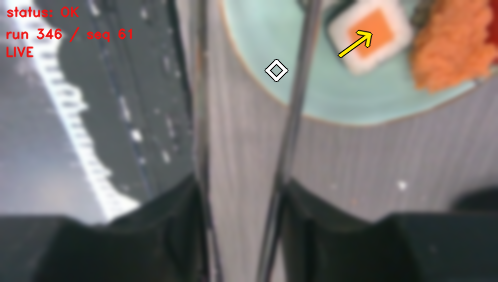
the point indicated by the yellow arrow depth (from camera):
15.1 centimetres.
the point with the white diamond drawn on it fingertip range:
8.1 centimetres.
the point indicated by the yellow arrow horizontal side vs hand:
Right.
